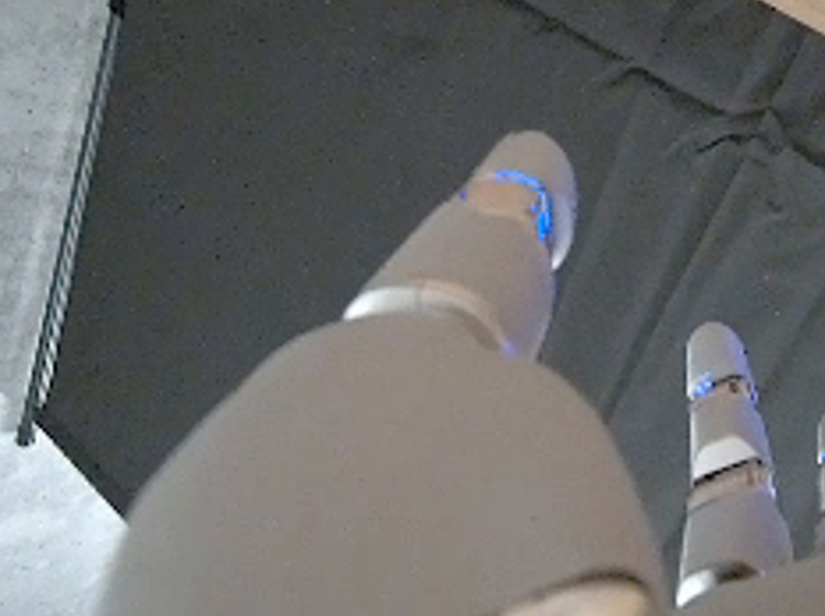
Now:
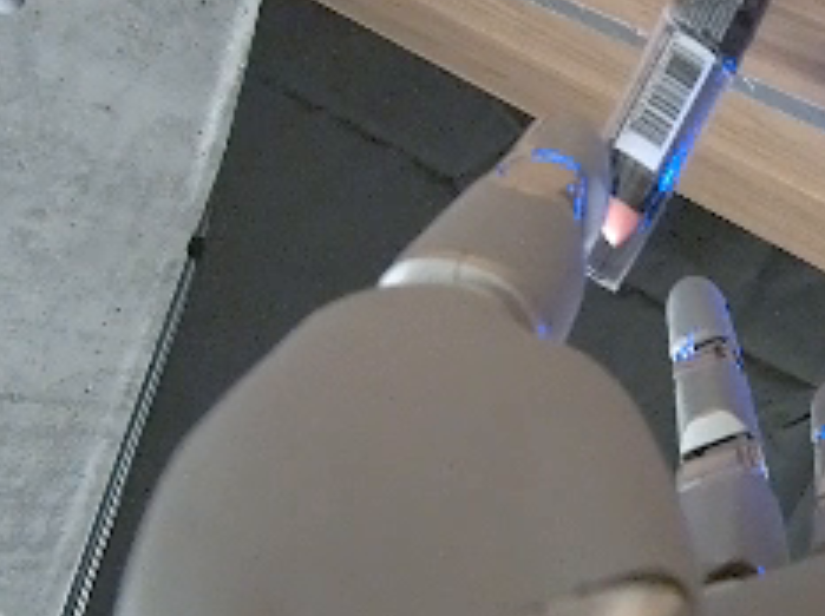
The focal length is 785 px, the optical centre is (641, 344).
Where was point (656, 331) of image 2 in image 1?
[581, 64]
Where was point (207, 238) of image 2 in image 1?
out of view
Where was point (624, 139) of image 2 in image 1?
out of view
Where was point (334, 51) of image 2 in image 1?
out of view
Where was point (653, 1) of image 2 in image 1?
out of view
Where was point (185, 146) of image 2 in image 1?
out of view
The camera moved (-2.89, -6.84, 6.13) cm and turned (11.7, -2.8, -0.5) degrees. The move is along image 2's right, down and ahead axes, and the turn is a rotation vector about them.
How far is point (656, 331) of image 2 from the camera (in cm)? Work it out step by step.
In image 1: (581, 64)
Lens distortion: small, but non-square pixels can throw off triangulation
Estimated depth ≈ 63.8 cm
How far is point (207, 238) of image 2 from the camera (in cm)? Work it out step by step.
In image 1: out of view, so can't triangulate
Estimated depth ≈ 92.0 cm
